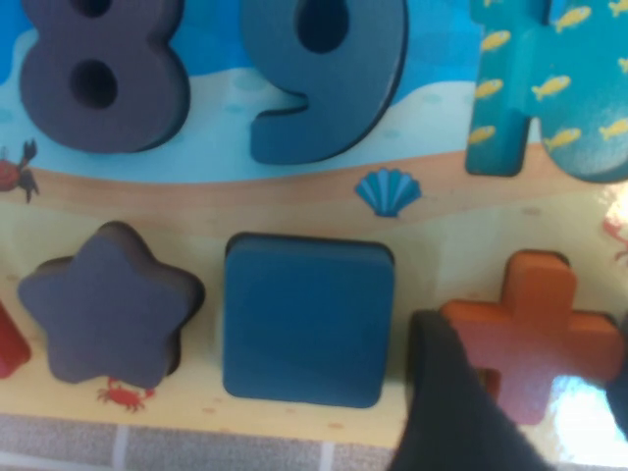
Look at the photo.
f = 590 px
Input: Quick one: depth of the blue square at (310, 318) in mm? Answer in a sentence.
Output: Its depth is about 118 mm.
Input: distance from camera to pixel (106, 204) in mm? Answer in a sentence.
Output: It's roughly 121 mm from the lens.
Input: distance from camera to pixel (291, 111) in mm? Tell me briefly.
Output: About 110 mm.
